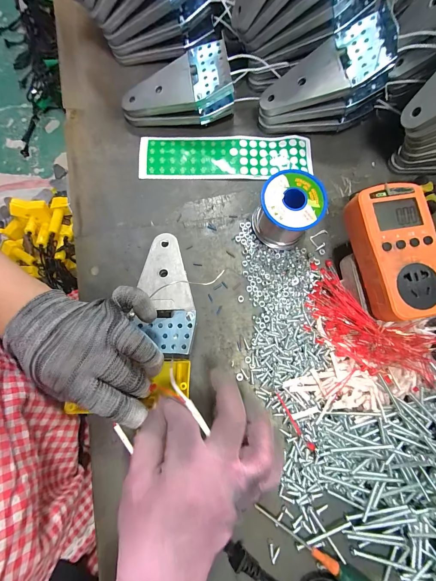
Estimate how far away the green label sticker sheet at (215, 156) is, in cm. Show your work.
Opposite edges: (138, 160), (312, 160)
Actual span ≈ 22.7 cm
Span in the image = 312 - 138 = 174 px
Focal length ≈ 260 px
Depth = focal length * actual span / span in the image = 260 * 22.7 / 174 = 33.9 cm
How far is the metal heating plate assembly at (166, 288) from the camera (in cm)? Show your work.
Opposite edges: (166, 233), (166, 359)
Actual span ≈ 13.5 cm
Span in the image = 359 - 233 = 126 px
Depth = focal length * actual span / span in the image = 260 * 13.5 / 126 = 27.9 cm
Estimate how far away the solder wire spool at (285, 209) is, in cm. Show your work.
Opposite edges: (289, 169), (289, 248)
Actual span ≈ 8.8 cm
Span in the image = 248 - 169 = 79 px
Depth = focal length * actual span / span in the image = 260 * 8.8 / 79 = 29.0 cm
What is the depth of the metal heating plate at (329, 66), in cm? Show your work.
Opposite edges: (263, 115), (397, 24)
Actual span ≈ 18.4 cm
Span in the image = sqrt((397 - 263)^2 + (115 - 24)^2) = 162 px
Depth = focal length * actual span / span in the image = 260 * 18.4 / 162 = 29.5 cm
